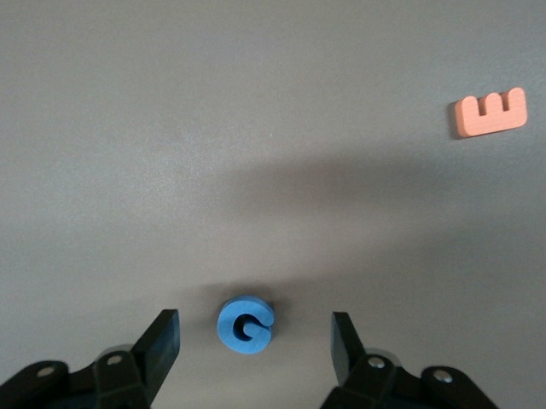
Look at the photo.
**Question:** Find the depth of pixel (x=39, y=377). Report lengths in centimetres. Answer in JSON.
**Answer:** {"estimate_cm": 9.9}

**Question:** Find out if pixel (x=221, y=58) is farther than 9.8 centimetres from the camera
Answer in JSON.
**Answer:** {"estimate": true}

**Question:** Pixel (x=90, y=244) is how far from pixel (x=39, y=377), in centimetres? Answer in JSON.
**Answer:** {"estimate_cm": 10.5}

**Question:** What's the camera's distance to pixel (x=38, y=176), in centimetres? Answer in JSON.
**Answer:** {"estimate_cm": 18.9}

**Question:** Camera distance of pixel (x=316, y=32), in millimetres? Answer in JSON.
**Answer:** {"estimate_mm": 176}

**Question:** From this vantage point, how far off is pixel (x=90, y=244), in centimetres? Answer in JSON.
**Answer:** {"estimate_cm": 19.2}

